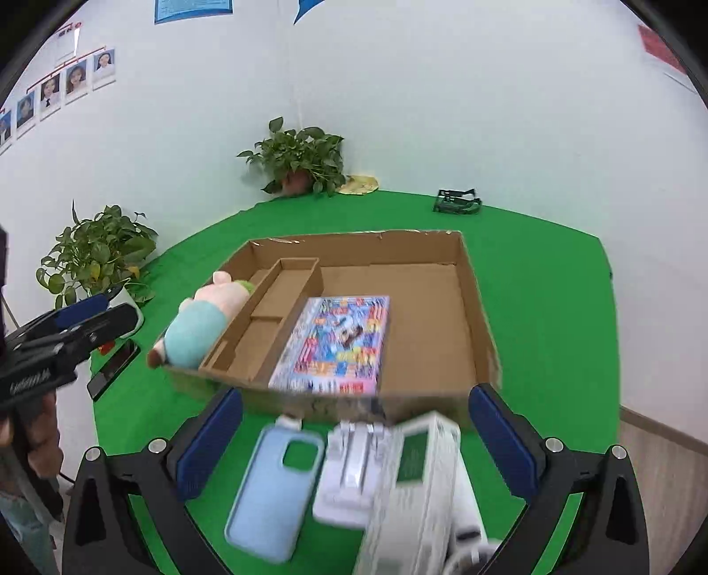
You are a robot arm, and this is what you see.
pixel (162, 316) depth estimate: 55.6 centimetres
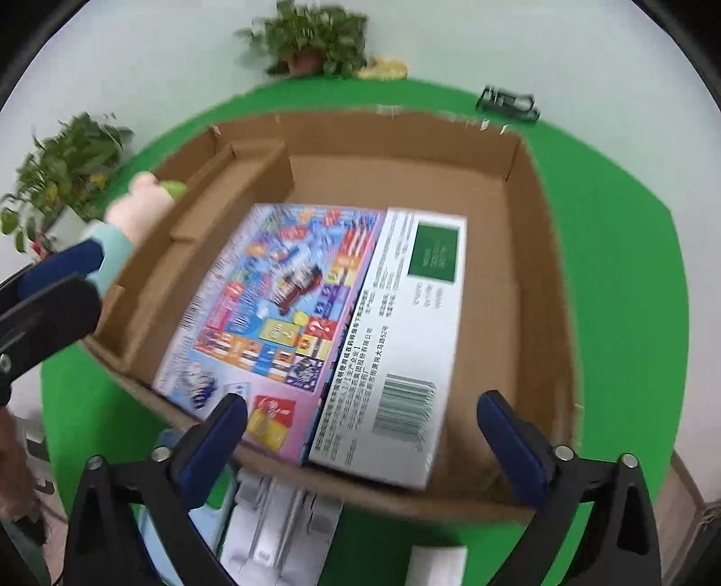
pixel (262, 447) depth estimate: 12.6 centimetres
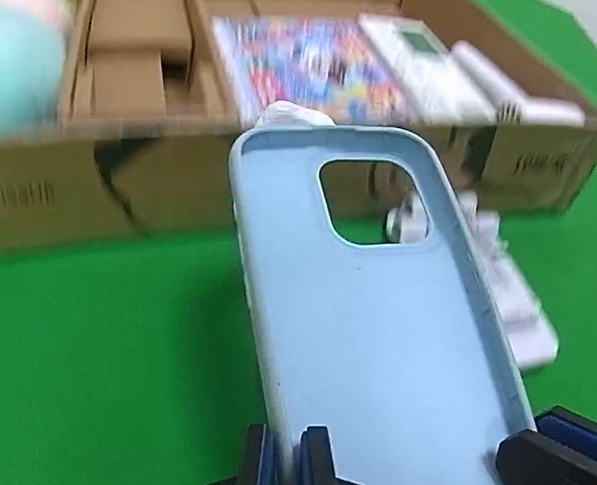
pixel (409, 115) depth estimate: 32.5 centimetres
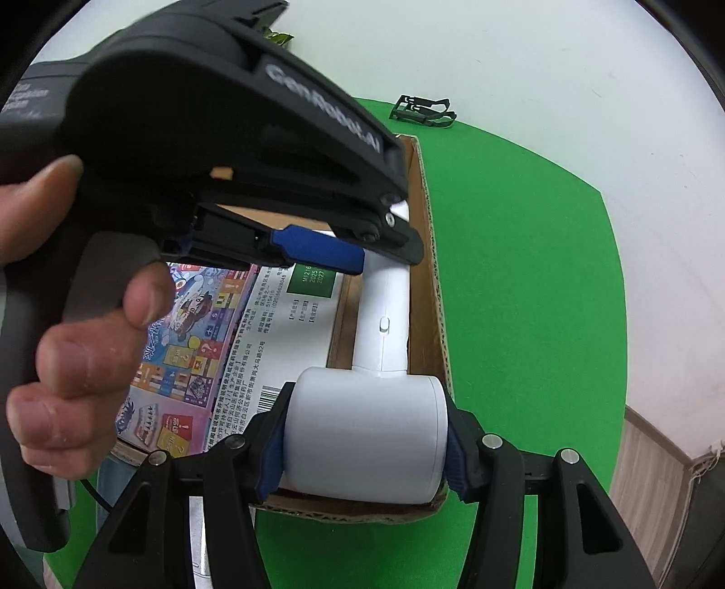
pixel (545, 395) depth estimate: 16.7 centimetres
